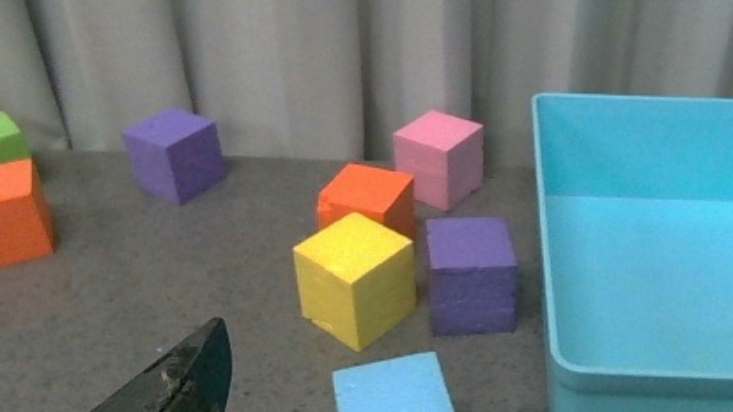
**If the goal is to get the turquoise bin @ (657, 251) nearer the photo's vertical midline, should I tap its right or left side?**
Right.

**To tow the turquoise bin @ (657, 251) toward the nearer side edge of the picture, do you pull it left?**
No.

